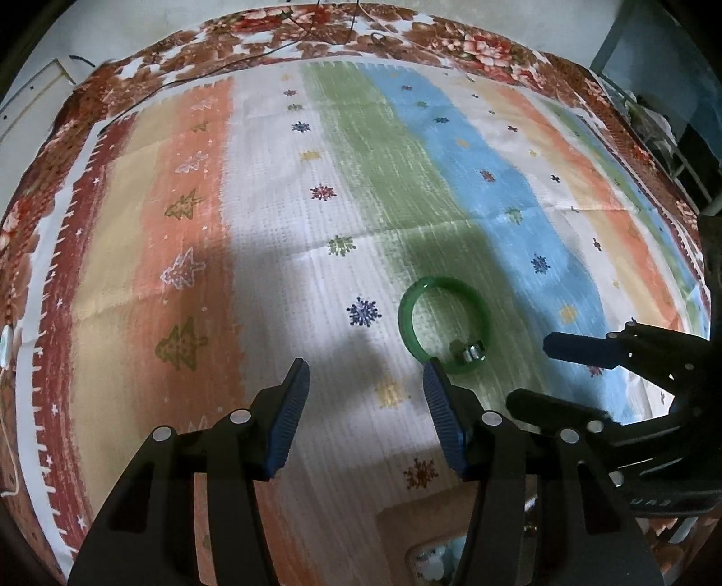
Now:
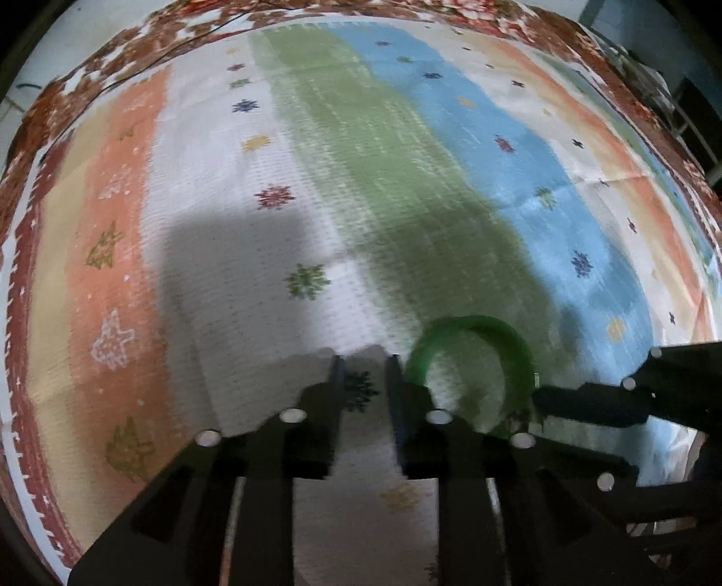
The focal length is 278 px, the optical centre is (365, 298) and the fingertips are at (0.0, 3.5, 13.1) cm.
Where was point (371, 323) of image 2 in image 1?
[380, 273]
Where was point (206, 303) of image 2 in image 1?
[269, 251]
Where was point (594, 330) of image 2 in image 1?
[546, 310]
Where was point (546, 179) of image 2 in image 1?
[517, 202]
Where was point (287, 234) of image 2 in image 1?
[330, 216]
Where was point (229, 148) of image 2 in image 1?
[289, 155]
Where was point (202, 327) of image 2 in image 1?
[264, 265]
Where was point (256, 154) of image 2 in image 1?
[310, 163]
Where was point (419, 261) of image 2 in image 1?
[414, 242]
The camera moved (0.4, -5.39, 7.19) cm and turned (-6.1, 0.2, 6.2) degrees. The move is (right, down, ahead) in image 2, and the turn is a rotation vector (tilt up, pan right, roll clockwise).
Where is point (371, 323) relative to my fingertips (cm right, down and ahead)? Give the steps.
Match in image 1: (380, 273)
Lens distortion: small
With the camera's turn undone = (380, 273) rotated by (6.1, -0.2, -6.2) degrees = (375, 241)
Parallax in y = 241 - 323 = -82 px
Pixels from centre = 241 - 298 = -57 px
Depth = (focal length · move down - pixels from centre · move ahead) / parallax = (278 · (-5.39) - (-57) · 7.19) / (-82) = (-1498.42 - (-409.83)) / (-82) = -1088.59 / (-82) = 13.3 cm
Right of the camera = (x - centre x) · depth / focal length = (371 - 365) · 13.3 / 278 = 0.3 cm
Down from the camera = (y - centre y) · depth / focal length = (323 - 298) · 13.3 / 278 = 1.2 cm
Offset = (right, down, depth) - fingertips = (0.3, 1.2, 13.3) - (0.0, 3.5, 13.1) = (0.3, -2.3, 0.2) cm
Between the fingers? no
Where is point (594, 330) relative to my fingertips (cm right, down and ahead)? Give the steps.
Match in image 1: (546, 310)
Lens distortion: too large to triangulate
Depth by eye ≈ 14.7 cm
Right of the camera ≈ 16.3 cm
Down from the camera ≈ 2.3 cm
Offset = (right, down, depth) - fingertips = (16.3, 2.3, 14.7) - (0.0, 3.5, 13.1) = (16.3, -1.2, 1.6) cm
Between the fingers? no
